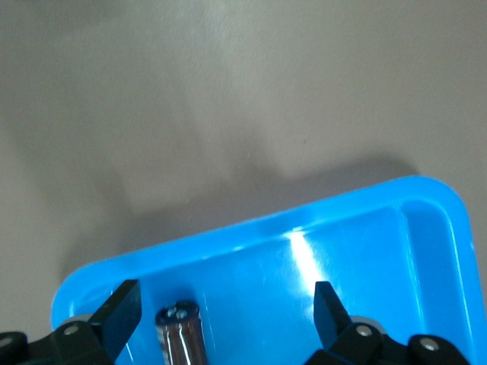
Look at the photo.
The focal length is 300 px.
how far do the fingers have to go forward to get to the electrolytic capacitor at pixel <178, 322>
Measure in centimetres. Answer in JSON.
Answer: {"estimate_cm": 1.6}
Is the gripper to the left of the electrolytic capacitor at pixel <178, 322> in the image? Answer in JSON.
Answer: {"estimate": false}
